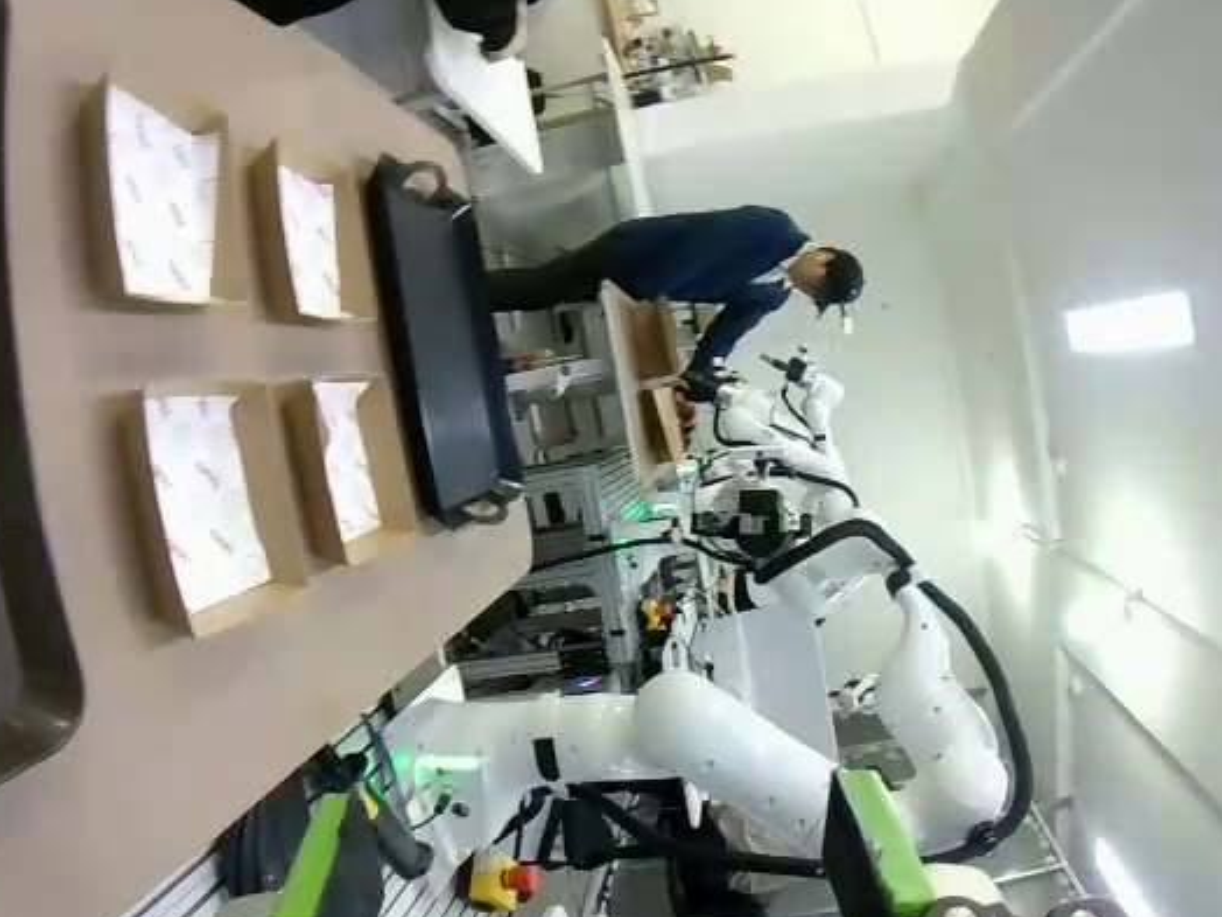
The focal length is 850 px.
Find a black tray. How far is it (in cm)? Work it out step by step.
Position in the image: (423, 227)
Edge pixels: (409, 164), (474, 518)
Size in the image = sqrt((474 - 409)^2 + (518 - 164)^2) = 360 px
Physical size ≈ 39.5 cm
Distance from the camera = focal length * physical size / size in the image = 850 * 39.5 / 360 = 93.3 cm
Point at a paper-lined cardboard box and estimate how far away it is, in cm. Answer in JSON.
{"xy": [164, 220], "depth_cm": 45.5}
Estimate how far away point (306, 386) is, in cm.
58.0
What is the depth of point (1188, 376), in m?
2.095
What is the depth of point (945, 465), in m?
4.775
